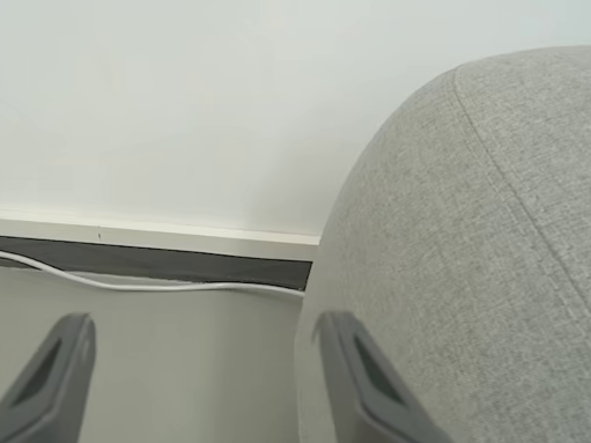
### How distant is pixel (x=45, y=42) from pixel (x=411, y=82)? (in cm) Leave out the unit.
29.5

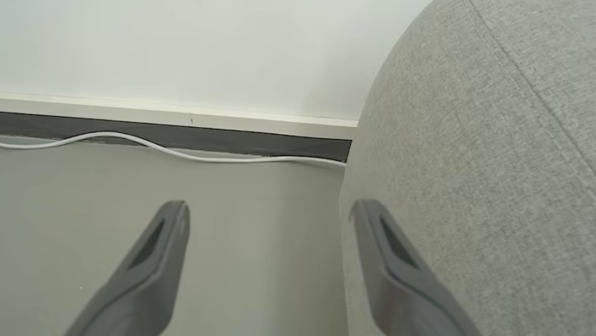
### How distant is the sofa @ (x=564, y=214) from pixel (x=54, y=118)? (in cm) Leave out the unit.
61.4

